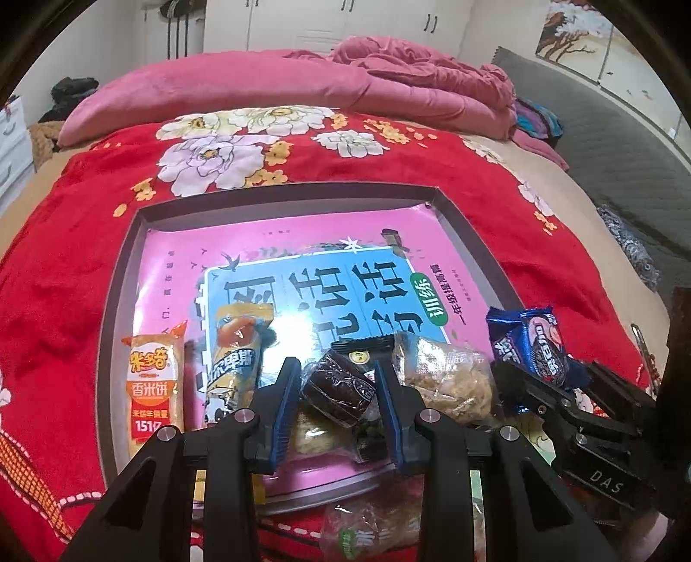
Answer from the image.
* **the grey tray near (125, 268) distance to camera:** 15 centimetres
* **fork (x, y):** Not in this picture
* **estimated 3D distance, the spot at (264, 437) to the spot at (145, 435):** 8 centimetres
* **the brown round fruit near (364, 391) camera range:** Not visible
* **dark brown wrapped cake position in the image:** (339, 389)
